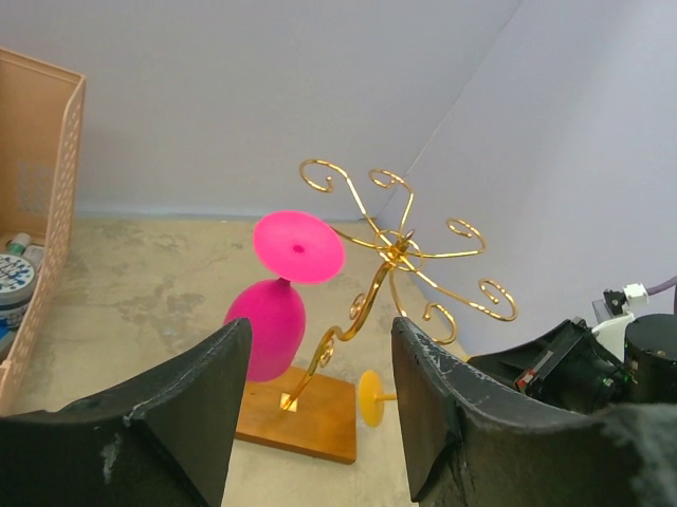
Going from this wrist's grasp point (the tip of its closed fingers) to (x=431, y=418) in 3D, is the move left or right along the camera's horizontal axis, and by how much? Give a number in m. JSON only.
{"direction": "right", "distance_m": 0.027}

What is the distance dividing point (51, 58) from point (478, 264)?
80.8 cm

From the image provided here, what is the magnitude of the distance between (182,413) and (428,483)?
5.4 cm

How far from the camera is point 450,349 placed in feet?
2.831

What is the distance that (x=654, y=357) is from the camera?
28.9 cm

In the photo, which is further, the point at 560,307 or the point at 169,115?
the point at 560,307

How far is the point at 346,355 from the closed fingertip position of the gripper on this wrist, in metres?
0.584

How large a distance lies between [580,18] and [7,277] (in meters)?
0.952

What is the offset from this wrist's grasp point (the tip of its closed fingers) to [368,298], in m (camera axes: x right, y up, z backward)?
(0.034, -0.018, -0.280)

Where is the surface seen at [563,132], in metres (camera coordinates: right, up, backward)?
(0.403, 0.229, -0.749)

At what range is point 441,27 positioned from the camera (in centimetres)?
76.4

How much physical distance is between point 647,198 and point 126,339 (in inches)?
32.04

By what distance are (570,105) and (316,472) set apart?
74.5 centimetres

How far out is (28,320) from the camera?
1.433 ft

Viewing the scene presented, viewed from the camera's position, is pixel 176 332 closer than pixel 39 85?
No

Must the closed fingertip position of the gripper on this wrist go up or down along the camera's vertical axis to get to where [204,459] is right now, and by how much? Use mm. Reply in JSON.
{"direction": "down", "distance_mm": 23}

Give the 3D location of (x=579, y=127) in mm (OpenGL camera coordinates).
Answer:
(421, 232, -728)

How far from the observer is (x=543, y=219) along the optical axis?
0.781 metres

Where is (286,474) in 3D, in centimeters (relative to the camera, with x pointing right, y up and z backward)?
(-7.4, -27.9, -52.3)

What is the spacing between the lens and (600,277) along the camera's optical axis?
0.706m

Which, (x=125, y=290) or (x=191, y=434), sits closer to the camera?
(x=191, y=434)

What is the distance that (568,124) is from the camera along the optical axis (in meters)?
0.742

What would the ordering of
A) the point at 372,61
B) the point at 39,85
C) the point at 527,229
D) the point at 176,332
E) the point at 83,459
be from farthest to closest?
the point at 527,229
the point at 372,61
the point at 176,332
the point at 39,85
the point at 83,459

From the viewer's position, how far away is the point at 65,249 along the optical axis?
22.80 inches

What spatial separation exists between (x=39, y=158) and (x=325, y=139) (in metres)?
0.488

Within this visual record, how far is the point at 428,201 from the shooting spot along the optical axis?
994 mm

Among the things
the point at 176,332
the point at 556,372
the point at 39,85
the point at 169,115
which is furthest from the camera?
the point at 169,115
